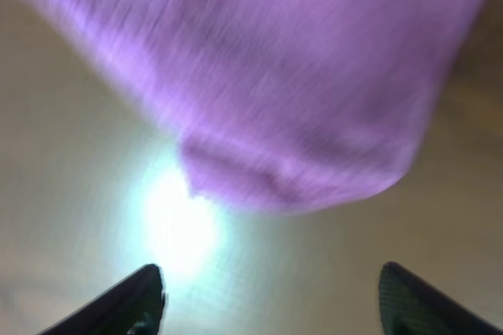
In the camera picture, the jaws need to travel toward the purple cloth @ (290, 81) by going up.
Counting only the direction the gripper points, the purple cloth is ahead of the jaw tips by 10 centimeters.
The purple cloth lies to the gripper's right.
